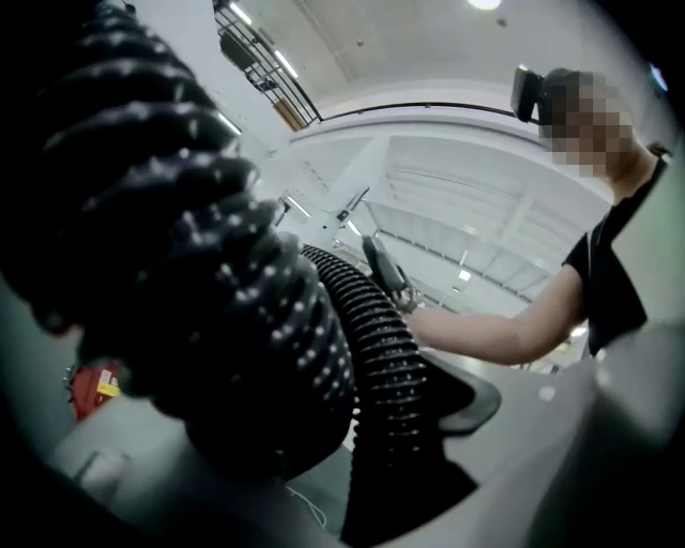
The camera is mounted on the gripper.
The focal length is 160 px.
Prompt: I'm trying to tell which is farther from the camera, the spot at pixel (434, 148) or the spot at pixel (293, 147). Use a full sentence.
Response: Of the spot at pixel (434, 148) and the spot at pixel (293, 147), the more distant from the viewpoint is the spot at pixel (293, 147).

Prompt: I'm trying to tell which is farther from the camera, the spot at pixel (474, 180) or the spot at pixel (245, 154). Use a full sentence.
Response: Of the spot at pixel (474, 180) and the spot at pixel (245, 154), the more distant from the viewpoint is the spot at pixel (245, 154).

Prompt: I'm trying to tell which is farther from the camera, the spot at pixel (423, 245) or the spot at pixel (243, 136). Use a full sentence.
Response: Of the spot at pixel (423, 245) and the spot at pixel (243, 136), the more distant from the viewpoint is the spot at pixel (243, 136).

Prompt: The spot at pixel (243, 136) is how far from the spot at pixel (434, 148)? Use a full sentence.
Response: distance from the spot at pixel (434, 148) to the spot at pixel (243, 136) is roughly 14.3 ft

